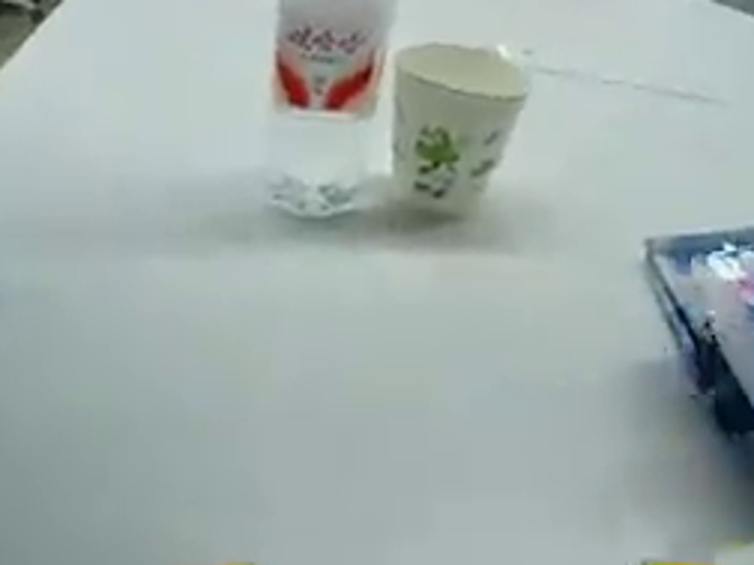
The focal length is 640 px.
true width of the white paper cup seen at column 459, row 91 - 2.4 inches.
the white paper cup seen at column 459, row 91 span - 3.7 inches.
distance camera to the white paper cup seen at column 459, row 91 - 11.6 inches.
